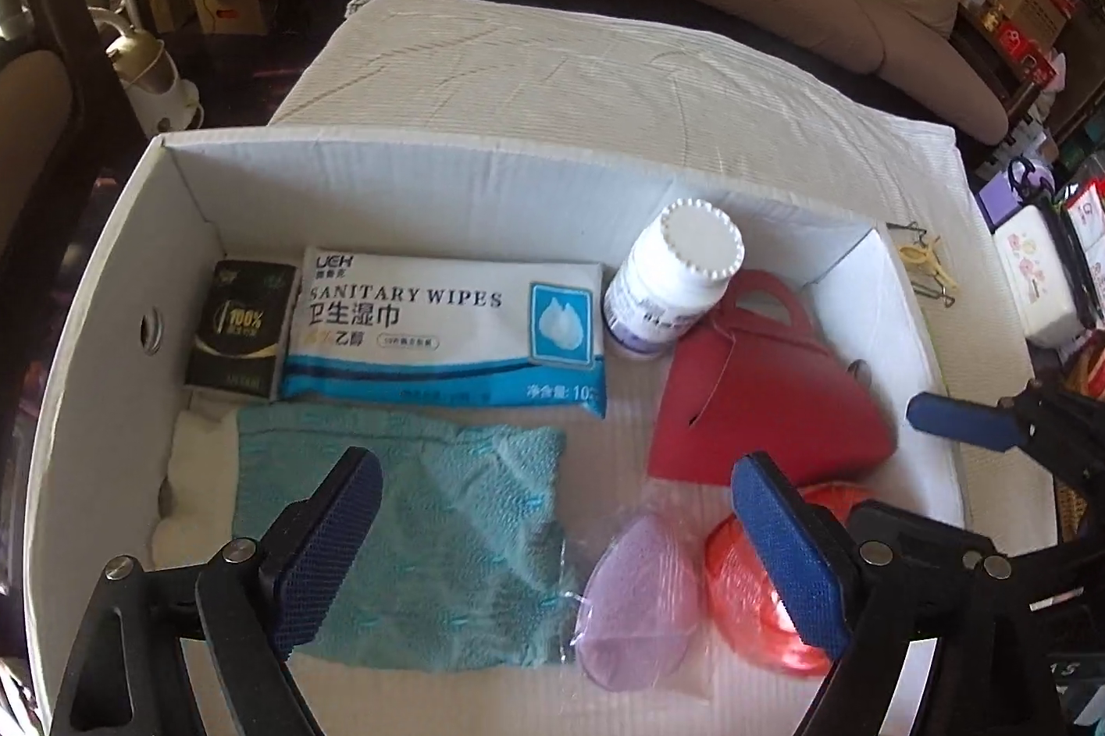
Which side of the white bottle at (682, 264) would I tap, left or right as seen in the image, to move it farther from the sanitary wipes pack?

Left.

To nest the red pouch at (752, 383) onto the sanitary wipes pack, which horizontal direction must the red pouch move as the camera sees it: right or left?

Left.

